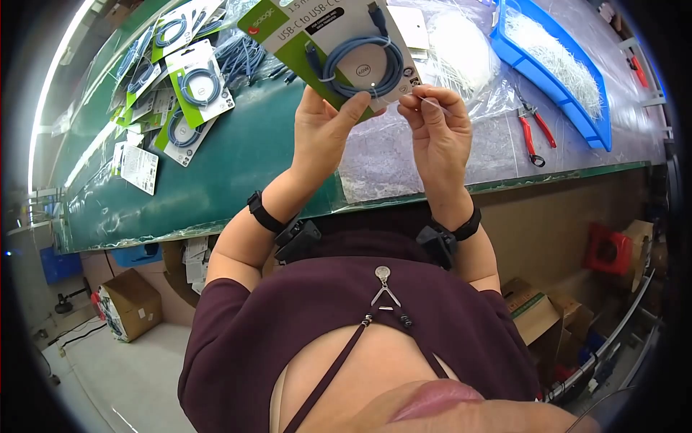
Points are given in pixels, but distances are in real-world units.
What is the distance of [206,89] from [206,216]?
0.255 meters

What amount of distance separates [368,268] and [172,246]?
3.170 feet

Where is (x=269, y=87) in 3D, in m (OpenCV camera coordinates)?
(-0.139, -0.230, 0.349)

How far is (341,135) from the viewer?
21.1 centimetres

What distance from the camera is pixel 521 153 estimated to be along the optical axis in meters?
0.318

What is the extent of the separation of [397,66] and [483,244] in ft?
0.903

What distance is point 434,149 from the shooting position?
0.215 m

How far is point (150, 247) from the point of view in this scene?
91.8 cm

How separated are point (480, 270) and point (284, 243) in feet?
0.975

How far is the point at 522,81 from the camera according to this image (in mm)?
296

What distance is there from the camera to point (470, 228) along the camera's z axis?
26.2cm

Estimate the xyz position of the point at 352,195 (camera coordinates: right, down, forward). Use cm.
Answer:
(1.2, -2.6, 35.7)

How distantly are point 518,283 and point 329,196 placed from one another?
1403mm

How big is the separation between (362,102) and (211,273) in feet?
0.969

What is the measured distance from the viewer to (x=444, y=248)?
10.81 inches

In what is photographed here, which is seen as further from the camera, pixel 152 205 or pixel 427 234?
pixel 152 205

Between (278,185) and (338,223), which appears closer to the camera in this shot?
(278,185)

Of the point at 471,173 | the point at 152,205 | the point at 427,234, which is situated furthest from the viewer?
the point at 152,205

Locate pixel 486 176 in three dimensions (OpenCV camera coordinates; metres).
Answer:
(0.249, -0.062, 0.327)

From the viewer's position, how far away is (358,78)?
19.1 cm

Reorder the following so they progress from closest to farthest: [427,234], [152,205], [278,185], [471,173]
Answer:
[278,185] < [427,234] < [471,173] < [152,205]

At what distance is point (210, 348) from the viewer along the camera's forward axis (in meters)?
0.133
